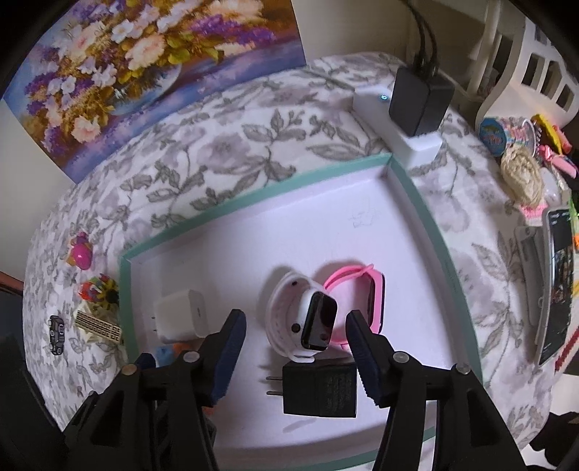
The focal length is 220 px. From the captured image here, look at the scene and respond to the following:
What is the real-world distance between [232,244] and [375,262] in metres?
0.126

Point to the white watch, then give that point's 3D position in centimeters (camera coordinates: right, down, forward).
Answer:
[300,319], at (0.4, 3.7, 12.5)

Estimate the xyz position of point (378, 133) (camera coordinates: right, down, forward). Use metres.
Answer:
(0.095, -0.136, 0.210)

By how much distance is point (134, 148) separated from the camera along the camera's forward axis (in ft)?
0.967

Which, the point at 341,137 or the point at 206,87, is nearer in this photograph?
the point at 341,137

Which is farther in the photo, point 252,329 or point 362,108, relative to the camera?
point 362,108

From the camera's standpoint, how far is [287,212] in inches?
7.78

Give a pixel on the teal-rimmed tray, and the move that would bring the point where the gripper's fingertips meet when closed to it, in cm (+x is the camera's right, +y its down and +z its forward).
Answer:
[253, 195], offset (-3.5, -8.6, 5.0)

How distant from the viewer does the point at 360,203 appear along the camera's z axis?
0.189 metres

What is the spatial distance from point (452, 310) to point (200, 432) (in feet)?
0.594

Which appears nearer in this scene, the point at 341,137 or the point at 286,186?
the point at 286,186

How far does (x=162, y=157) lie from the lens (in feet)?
0.856

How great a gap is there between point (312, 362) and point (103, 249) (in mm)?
315

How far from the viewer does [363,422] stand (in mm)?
136

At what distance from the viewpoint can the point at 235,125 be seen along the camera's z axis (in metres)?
0.249

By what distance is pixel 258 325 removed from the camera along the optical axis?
6.80 inches

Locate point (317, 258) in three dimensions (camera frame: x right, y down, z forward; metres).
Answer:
(0.020, 0.003, 0.181)

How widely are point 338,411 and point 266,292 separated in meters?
0.108

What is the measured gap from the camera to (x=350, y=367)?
12.4cm
